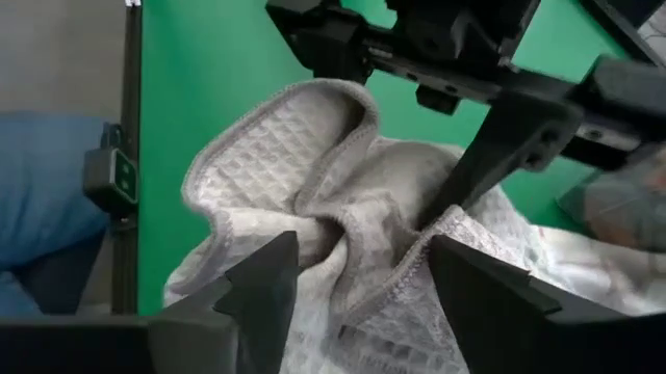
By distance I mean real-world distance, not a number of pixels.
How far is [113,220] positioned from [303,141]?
0.890 feet

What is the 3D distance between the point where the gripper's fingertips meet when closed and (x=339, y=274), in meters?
0.02

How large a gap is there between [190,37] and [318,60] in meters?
0.39

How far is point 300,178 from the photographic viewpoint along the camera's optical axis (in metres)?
0.15

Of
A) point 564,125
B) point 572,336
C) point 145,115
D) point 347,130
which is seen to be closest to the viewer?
point 572,336

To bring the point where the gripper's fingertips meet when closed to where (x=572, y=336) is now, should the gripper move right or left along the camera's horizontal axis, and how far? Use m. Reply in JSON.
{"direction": "right", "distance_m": 0.026}

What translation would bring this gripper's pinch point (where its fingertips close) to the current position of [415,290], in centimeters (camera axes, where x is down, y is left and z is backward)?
(1.6, -1.7, -0.6)

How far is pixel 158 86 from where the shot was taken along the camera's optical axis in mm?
421

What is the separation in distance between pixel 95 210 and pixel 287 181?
705 mm

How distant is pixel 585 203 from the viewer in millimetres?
350

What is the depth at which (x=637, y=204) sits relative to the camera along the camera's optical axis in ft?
1.01

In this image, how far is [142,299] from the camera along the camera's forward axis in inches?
11.58

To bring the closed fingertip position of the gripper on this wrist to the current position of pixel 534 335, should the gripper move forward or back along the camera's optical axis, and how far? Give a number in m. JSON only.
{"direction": "back", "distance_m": 0.049}

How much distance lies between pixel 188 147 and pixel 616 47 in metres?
0.67

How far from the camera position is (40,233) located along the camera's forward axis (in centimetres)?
62.8

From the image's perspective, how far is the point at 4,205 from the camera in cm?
59.2

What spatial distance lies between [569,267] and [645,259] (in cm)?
7.0

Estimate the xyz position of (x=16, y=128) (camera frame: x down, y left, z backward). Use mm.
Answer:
(-116, 615, -643)

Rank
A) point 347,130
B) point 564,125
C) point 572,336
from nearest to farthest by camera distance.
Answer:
point 572,336
point 564,125
point 347,130

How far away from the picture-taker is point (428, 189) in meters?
0.14

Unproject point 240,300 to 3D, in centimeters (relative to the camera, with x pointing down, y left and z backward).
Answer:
(2.1, 1.8, -6.3)

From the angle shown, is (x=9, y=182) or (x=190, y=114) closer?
(x=190, y=114)

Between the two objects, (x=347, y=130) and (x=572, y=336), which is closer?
(x=572, y=336)

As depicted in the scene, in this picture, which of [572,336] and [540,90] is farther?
[540,90]

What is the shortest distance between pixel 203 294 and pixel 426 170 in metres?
0.10

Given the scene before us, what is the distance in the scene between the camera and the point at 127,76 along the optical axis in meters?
0.42

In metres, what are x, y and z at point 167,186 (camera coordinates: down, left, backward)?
(-0.002, 0.176, -0.352)
